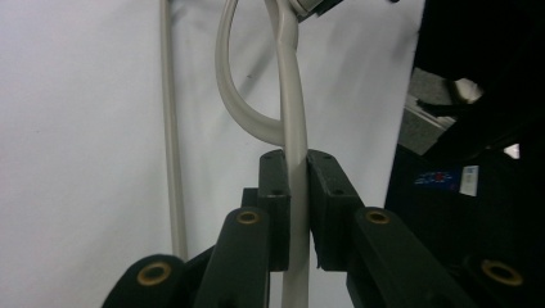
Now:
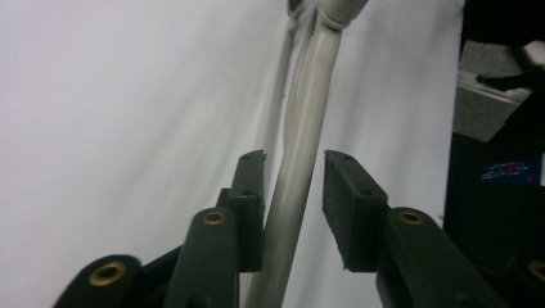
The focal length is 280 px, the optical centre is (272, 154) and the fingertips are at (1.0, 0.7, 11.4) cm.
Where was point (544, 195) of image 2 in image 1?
[463, 201]
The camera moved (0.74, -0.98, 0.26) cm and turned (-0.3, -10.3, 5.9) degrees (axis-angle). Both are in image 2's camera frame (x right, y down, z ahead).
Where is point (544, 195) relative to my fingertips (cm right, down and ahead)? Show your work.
Match in image 1: (463, 201)
Lens distortion: small
With the camera's turn undone = (463, 201) rotated by (0.3, 10.3, -5.9) degrees = (553, 181)
Disparity in y = 181 - 195 = -14 px
Pixels from centre = 181 - 154 = 27 px
Depth = (focal length · move down - pixels from centre · move ahead) / disparity = (280 · (-0.98) - 27 · 0.26) / (-14) = (-274.4 - 7.02) / (-14) = -281.42 / (-14) = 20.1 cm
Right of the camera ≈ 19.7 cm
Down from the camera ≈ 3.0 cm
From the fingertips = (right, down, depth) - fingertips = (19.7, 3.0, 20.1) - (1.0, 0.7, 11.4) = (18.7, 2.3, 8.7) cm
Between the fingers? no
